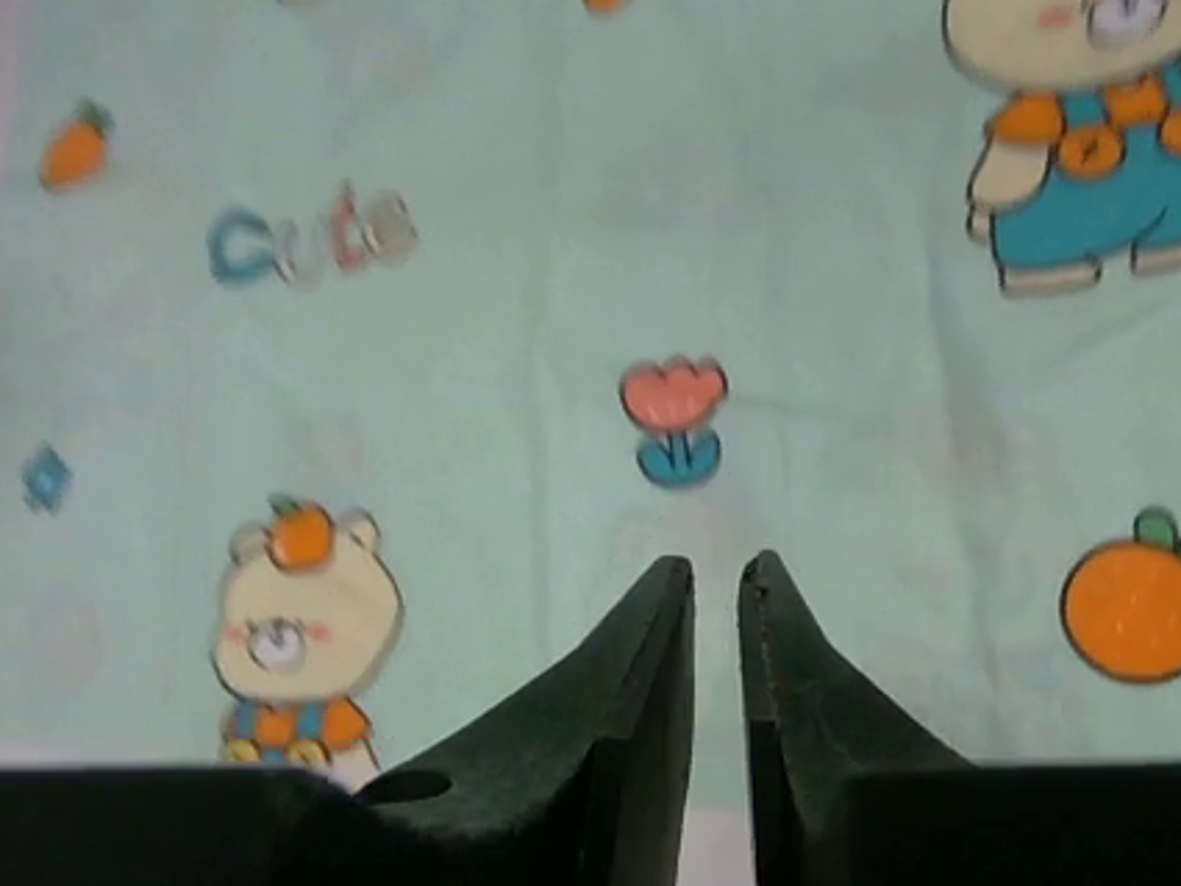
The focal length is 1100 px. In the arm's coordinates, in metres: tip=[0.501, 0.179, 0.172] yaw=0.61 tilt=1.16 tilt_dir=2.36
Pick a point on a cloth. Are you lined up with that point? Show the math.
Cloth: pixel (835, 179)
Going straight down, the gripper lands at: (950, 635)
Error right in the image ≈ -0.022 m
Error up in the image ≈ 0.120 m
Image right, in the arm's axes = (cos(yaw), sin(yaw)) = (cos(0.61), sin(0.61)) = (0.820, 0.573)
Image up, in the arm's axes = (-sin(yaw), cos(yaw)) = (-0.573, 0.820)
Move = error right · image right + error up · image up = -0.022 · (0.820, 0.573) + 0.120 · (-0.573, 0.820) = (-0.087, 0.086) m
New position = tip + move = (0.501, 0.179) + (-0.087, 0.086) = (0.414, 0.265) m
Distance to move = √((-0.087)² + 0.086²) = 0.122 m
Lined up (within 0.02 m)? 0.122 ≥ 0.02, so no
